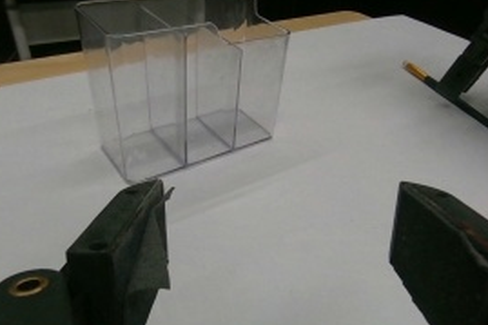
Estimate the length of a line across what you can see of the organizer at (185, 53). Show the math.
True size ≈ 13.2 cm
Opposite edges: (92, 94), (284, 61)
Size in the image = √((284 - 92)² + (94 - 61)²) = 195 px
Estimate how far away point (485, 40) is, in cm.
33.3
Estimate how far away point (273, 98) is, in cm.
29.7
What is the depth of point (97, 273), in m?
0.071
